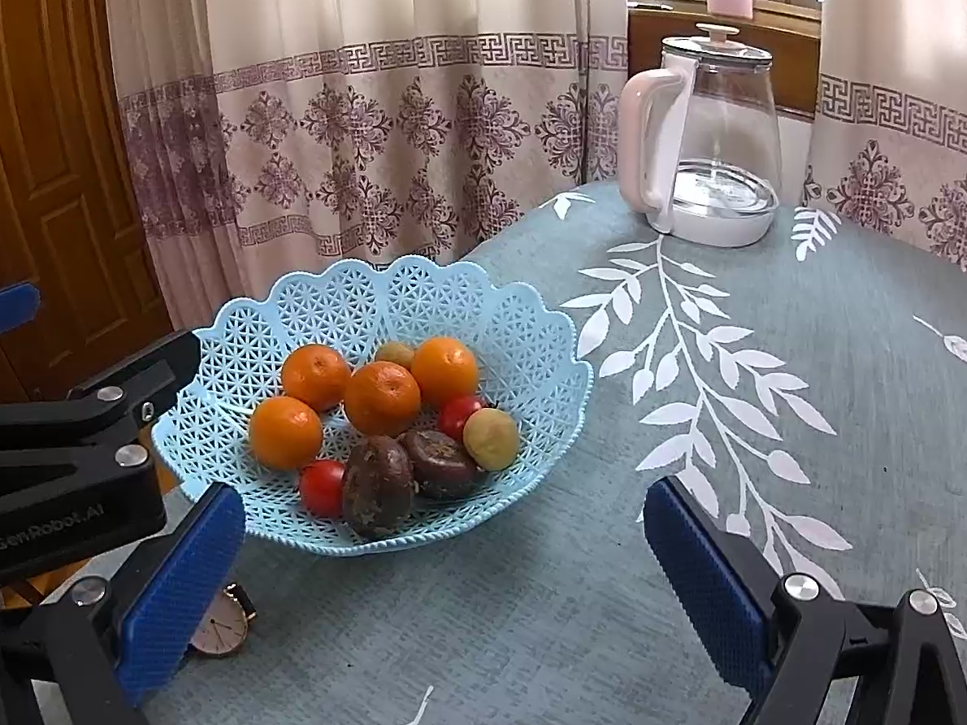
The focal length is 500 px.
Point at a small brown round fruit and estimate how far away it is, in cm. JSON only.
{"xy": [491, 437], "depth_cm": 22.5}
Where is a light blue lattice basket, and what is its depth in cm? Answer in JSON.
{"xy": [356, 306], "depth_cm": 32.9}
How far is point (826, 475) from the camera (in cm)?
21.2
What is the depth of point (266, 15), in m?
0.902
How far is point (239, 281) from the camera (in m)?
1.455
